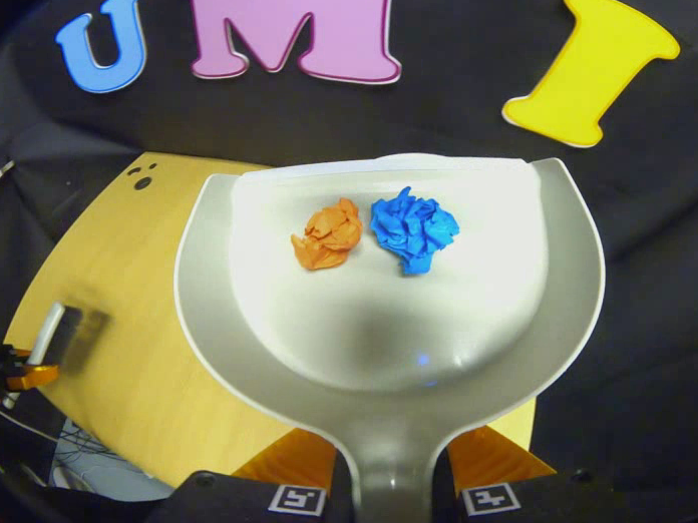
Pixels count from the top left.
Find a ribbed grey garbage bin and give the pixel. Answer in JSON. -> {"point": null}
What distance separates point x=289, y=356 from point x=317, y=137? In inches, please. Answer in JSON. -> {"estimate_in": 19.1}
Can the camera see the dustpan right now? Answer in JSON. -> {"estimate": true}
